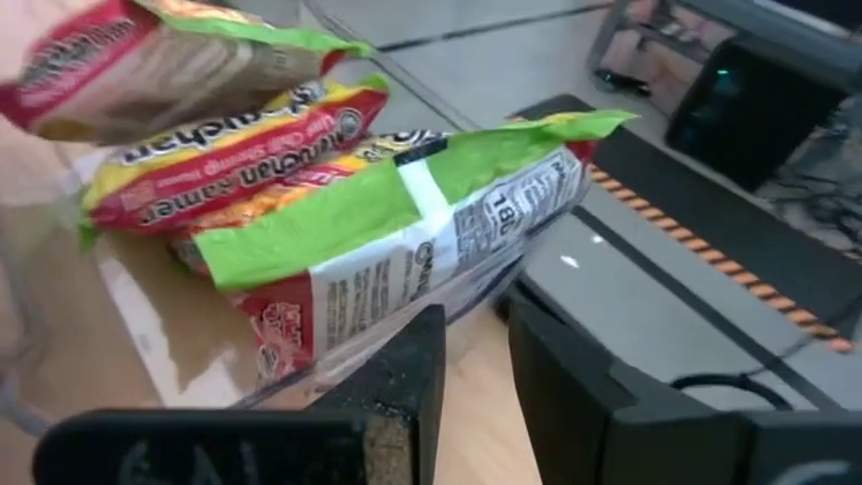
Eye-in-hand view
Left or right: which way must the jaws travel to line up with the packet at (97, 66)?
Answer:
Pretty sure it's left.
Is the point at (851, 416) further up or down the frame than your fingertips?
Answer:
In the frame, the point at (851, 416) appears further down.
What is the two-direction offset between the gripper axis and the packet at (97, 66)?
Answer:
The gripper should go 155 mm left and 62 mm up.
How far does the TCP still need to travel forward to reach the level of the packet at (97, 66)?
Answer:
Around 104 mm forward.
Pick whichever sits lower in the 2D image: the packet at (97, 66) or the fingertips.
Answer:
In the 2D image, the fingertips appear lower than the packet at (97, 66).
